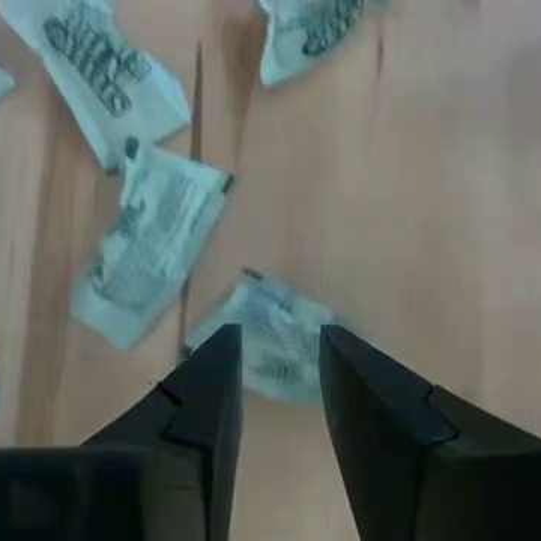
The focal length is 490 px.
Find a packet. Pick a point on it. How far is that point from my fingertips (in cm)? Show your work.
Where the fingertips would meet: pixel (290, 350), depth ≈ 10.9 cm
Packet: pixel (176, 188), depth ≈ 13.8 cm
Ahead = object depth − fingertip depth = 13.8 − 10.9 = 2.9 cm
Right of the fingertips ≈ -2.9 cm
Down from the fingertips ≈ -4.0 cm
Straight-line distance = √(ahead² + right² + down²) = √(2.9² + (-2.9)² + (-4.0)²) = 5.7 cm
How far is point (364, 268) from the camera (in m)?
0.141
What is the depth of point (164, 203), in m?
0.136
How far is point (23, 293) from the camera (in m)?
0.139
